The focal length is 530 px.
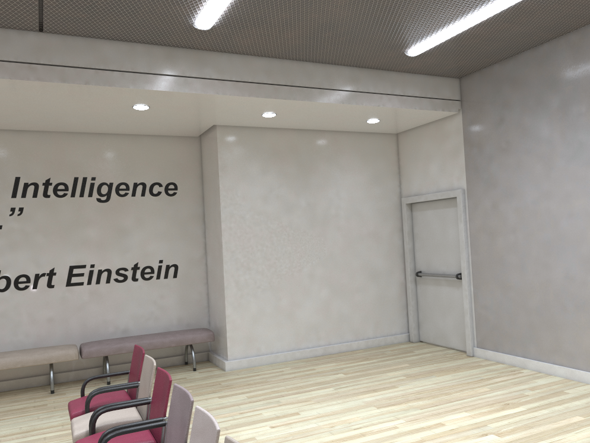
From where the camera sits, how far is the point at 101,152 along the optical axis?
25.3ft

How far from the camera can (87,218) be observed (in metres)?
7.58

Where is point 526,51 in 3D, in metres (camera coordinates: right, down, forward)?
(2.89, -2.11, 6.57)

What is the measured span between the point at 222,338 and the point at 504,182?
4492 millimetres

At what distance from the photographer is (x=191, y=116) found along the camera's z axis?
698 cm

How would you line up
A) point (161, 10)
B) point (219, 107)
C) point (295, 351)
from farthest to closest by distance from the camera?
point (295, 351), point (219, 107), point (161, 10)

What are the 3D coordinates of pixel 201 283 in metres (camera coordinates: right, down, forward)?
(-1.47, 0.97, 8.24)

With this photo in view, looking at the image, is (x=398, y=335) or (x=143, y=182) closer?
(x=143, y=182)

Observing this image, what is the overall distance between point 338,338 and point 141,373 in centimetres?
435

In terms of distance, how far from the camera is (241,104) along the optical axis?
21.3ft

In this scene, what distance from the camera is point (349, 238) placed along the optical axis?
847 centimetres

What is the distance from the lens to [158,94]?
5870mm

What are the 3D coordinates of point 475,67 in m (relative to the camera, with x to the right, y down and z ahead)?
(2.46, -2.09, 7.17)

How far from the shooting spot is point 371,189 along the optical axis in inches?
342

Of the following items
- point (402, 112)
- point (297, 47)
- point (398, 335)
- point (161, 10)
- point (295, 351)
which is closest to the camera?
point (161, 10)

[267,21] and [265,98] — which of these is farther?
[265,98]

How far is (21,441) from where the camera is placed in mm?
5064

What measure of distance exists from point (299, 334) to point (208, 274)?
66.5 inches

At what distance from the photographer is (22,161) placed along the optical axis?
7256mm

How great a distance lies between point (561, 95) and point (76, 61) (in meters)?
5.40

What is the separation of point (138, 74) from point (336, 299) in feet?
14.8

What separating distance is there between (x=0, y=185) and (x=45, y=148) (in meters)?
0.78

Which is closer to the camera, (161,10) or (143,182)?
(161,10)
